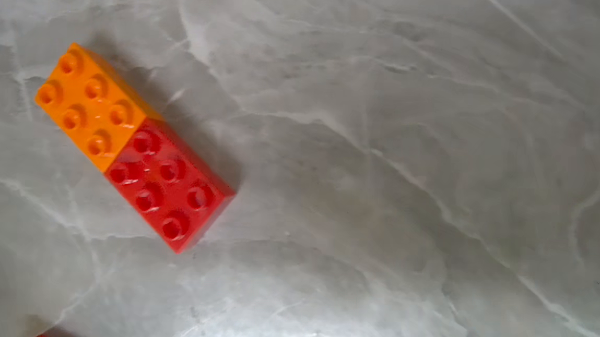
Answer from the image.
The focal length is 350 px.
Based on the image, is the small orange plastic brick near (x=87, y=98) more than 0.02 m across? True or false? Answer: True.
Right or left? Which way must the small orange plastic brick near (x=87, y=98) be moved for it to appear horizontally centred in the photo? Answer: Right.
